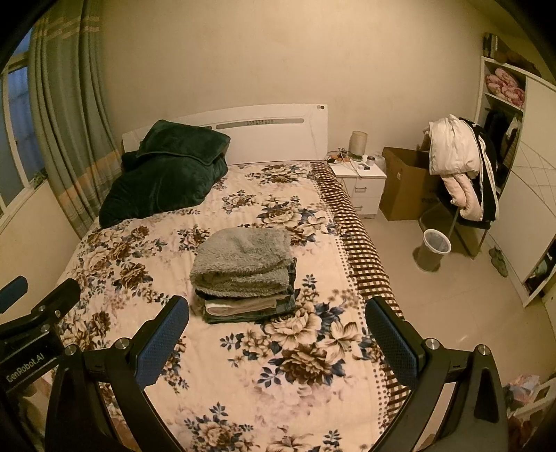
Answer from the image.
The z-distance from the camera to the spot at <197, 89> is 1.34 meters.
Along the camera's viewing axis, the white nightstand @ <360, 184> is 1.60 meters out.
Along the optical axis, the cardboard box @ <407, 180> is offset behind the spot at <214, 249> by 0.92 meters.
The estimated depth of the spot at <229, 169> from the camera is 1.60 meters.
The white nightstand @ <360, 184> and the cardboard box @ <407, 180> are 0.44 meters apart.
